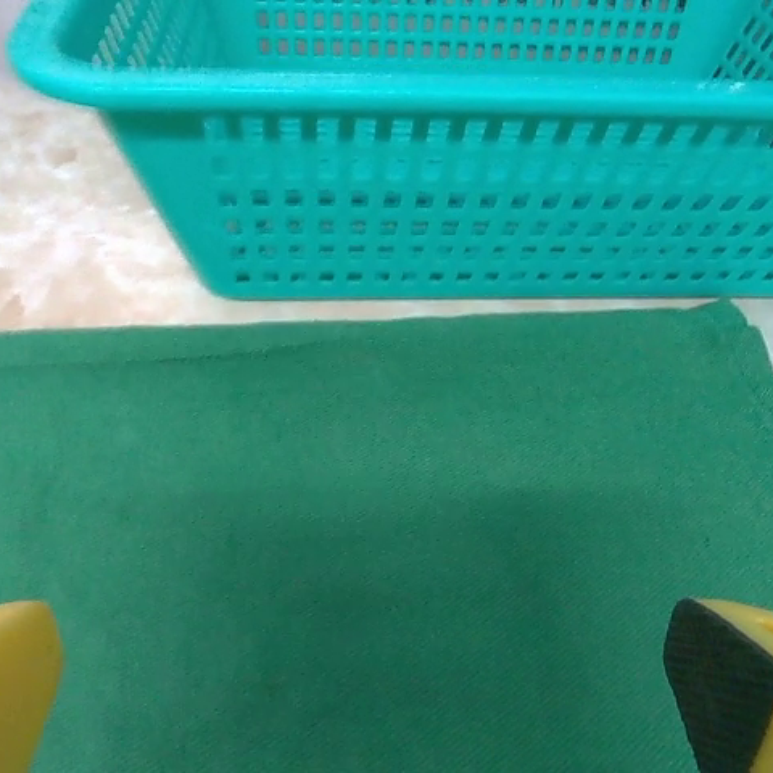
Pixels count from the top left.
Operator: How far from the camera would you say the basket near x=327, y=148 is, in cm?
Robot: 18.8 centimeters
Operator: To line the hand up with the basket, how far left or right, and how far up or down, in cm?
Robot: Left 1.1 centimeters, then up 5.6 centimeters
